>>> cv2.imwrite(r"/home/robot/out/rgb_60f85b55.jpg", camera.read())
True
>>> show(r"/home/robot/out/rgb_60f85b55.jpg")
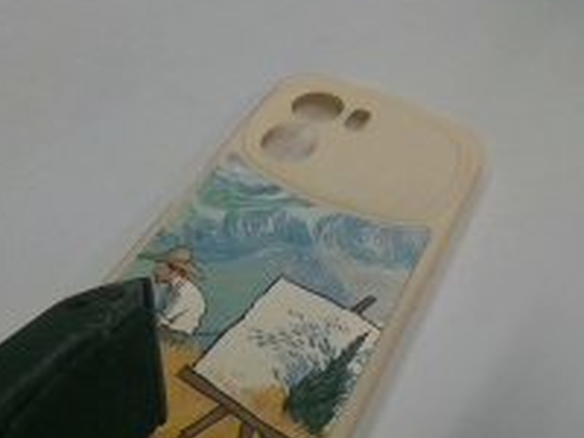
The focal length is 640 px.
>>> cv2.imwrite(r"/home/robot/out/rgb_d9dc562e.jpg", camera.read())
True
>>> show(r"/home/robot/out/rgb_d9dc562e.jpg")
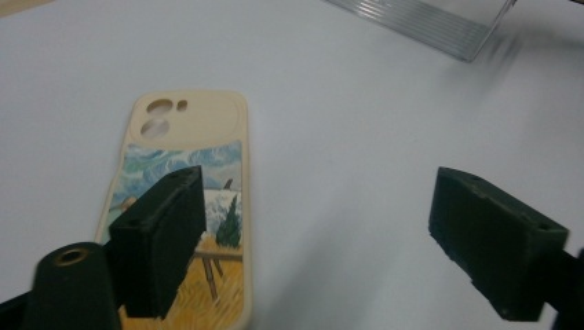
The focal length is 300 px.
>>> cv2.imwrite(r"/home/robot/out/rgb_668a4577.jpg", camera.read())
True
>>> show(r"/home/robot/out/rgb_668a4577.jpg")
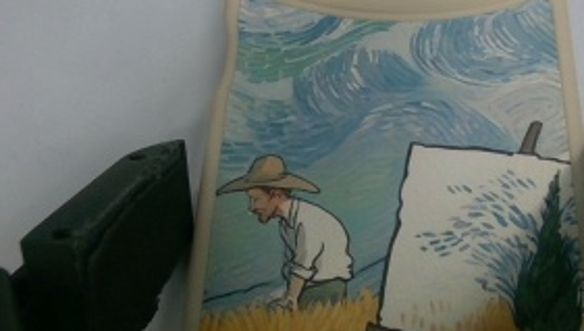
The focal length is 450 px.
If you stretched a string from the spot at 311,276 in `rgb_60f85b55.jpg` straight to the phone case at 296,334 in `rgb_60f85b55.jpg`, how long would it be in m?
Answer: 0.021 meters or so.
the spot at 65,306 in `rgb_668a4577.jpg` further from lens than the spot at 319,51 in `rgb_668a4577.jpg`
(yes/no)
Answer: no
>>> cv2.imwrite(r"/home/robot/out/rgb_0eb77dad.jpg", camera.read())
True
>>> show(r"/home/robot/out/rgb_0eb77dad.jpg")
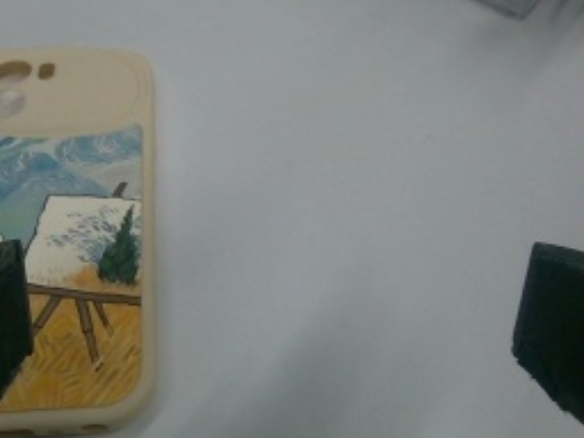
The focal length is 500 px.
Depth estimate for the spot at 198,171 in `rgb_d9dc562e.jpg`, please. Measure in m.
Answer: Roughly 0.096 meters from the viewpoint.
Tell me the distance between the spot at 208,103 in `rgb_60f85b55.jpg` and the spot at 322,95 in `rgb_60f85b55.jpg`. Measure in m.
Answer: Around 0.044 meters, point to point.
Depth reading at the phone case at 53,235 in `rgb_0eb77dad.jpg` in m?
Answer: Roughly 0.168 meters.
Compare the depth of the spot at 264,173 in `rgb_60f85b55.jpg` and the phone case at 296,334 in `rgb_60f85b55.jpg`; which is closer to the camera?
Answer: That would be the phone case at 296,334 in `rgb_60f85b55.jpg`.
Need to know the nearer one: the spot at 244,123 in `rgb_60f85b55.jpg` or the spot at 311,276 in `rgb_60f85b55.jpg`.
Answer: Going with the spot at 311,276 in `rgb_60f85b55.jpg`.
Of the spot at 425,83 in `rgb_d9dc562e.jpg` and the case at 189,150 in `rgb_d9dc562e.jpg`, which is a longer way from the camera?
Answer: The spot at 425,83 in `rgb_d9dc562e.jpg` is the more distant one.
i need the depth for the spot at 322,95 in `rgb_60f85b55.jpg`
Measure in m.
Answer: Depth: 0.258 meters.
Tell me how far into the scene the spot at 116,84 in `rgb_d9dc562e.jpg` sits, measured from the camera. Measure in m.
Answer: The depth is 0.243 meters.
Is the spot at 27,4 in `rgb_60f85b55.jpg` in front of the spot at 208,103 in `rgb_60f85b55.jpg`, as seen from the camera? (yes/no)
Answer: no
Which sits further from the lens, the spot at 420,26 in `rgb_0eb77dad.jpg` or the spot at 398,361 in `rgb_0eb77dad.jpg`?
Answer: My answer is the spot at 420,26 in `rgb_0eb77dad.jpg`.
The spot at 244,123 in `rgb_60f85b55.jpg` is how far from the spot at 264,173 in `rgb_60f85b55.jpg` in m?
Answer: I get 0.027 meters.
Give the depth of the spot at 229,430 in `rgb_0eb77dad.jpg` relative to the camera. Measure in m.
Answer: Estimated at 0.151 meters.
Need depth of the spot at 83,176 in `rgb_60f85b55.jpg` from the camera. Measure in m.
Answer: Around 0.233 meters.
